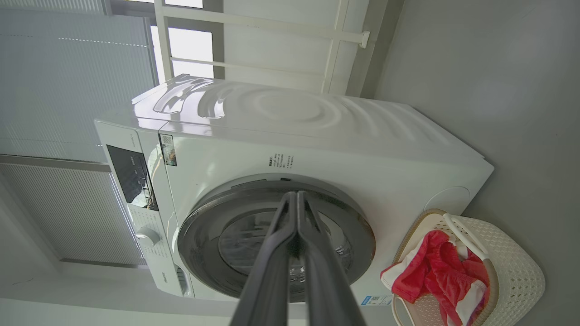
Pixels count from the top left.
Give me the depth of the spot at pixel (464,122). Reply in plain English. I'd estimate 561 millimeters.
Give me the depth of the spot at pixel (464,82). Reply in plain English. I'd estimate 579 millimeters.
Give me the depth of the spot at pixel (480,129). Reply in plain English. I'd estimate 511 millimeters.
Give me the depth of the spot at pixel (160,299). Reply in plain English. I'd estimate 1770 millimeters.
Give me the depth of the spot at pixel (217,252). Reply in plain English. I'd estimate 550 millimeters.
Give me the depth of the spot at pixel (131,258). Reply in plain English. I'd estimate 1971 millimeters.
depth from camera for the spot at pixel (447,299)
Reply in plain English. Depth: 407 millimeters.
